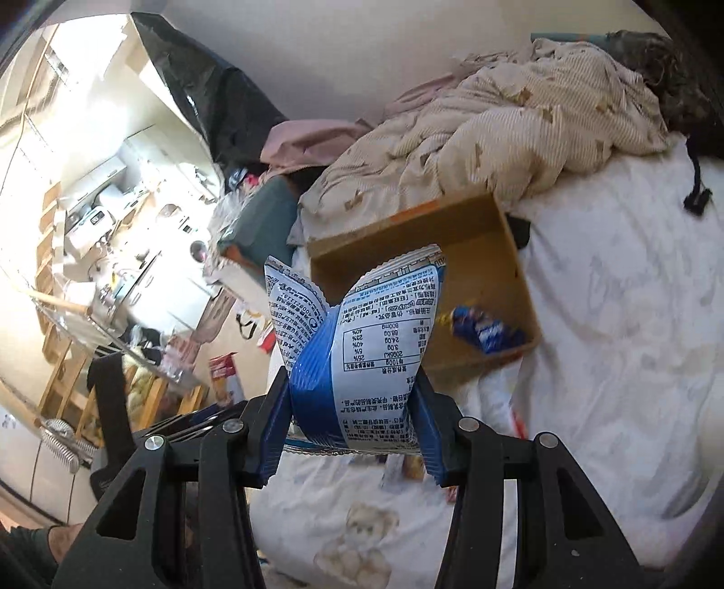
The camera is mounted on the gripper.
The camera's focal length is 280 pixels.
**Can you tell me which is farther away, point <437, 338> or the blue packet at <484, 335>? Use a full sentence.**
Comparing point <437, 338> with the blue packet at <484, 335>, the object at greater depth is point <437, 338>.

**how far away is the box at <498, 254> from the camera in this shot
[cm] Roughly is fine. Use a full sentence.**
Along the camera's viewing axis, the box at <498, 254> is 35 cm out.

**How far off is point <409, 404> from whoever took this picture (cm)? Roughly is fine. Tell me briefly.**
Looking through the camera, point <409, 404> is about 10 cm away.

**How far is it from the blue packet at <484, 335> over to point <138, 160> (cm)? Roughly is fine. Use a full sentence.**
Going straight from the blue packet at <484, 335> to point <138, 160> covers 352 cm.

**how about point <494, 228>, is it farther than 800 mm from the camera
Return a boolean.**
False

